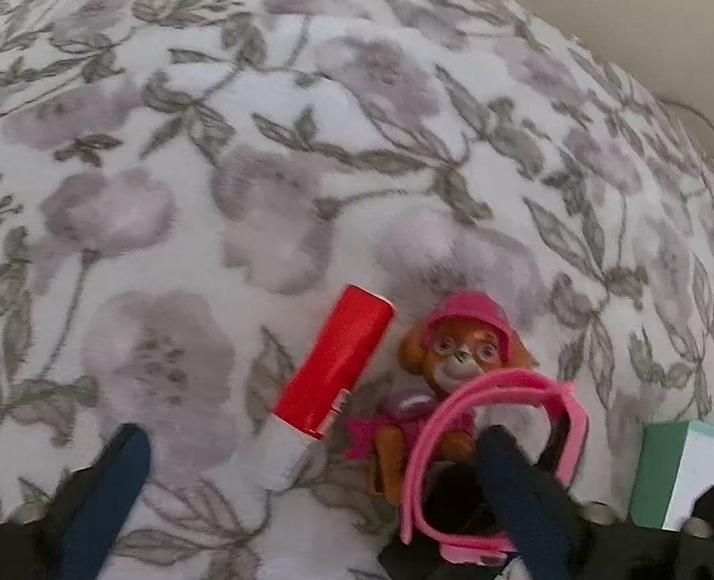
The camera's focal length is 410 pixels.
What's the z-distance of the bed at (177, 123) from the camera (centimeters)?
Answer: Roughly 16.5 centimeters.
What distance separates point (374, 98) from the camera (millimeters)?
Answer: Roughly 191 millimeters.
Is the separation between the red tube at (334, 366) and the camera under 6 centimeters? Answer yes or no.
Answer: No.
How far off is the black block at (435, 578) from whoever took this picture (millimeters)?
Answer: Roughly 100 millimeters.
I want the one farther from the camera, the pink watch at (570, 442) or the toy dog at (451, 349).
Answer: The toy dog.
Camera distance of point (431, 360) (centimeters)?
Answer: Roughly 13.8 centimeters.
